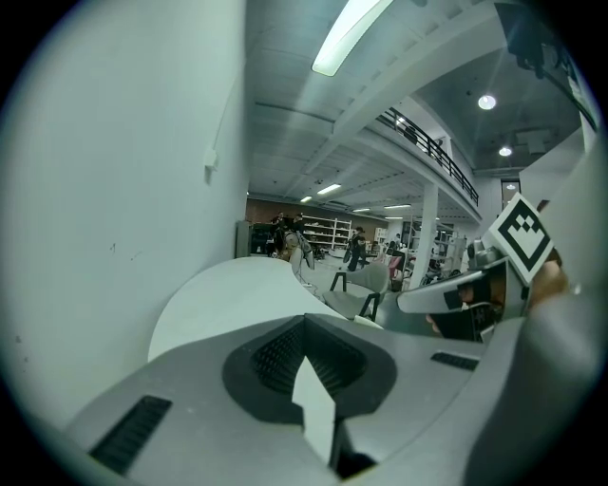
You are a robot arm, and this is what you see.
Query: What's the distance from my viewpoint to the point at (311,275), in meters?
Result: The camera is separated from the point at (311,275) by 3.862 meters.
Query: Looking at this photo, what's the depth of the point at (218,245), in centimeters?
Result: The point at (218,245) has a depth from the camera of 97.8 centimeters.
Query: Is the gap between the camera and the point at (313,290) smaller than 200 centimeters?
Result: nope
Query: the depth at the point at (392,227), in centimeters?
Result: The point at (392,227) sits 502.6 centimeters from the camera.
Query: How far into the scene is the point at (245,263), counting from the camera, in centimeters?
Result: From where the picture was taken, the point at (245,263) is about 94.4 centimeters away.
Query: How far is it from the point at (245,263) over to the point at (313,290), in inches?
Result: Straight-line distance, the point at (245,263) to the point at (313,290): 89.2 inches.
